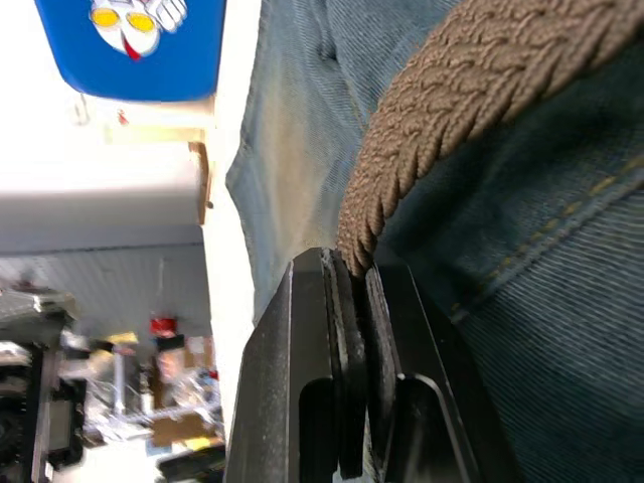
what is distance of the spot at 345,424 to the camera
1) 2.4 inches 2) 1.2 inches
1
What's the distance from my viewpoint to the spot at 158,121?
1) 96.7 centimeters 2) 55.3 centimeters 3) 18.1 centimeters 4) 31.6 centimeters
2
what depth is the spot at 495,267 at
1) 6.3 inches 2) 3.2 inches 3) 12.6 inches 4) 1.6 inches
2
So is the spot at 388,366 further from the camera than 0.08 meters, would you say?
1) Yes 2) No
2
